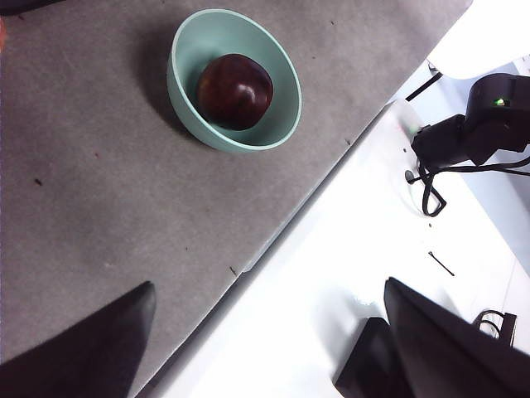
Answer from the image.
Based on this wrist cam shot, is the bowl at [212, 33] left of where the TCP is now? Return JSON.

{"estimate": true}

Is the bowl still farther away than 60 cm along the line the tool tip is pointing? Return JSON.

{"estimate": false}

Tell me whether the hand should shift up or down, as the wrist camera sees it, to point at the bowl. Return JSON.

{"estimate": "up"}

